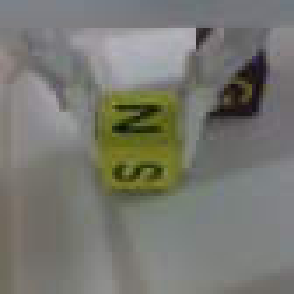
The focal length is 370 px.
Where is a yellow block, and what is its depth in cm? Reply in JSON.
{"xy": [138, 141], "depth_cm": 16.4}
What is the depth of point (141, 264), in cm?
14.7
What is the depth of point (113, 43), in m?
0.23
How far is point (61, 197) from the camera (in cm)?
16.8
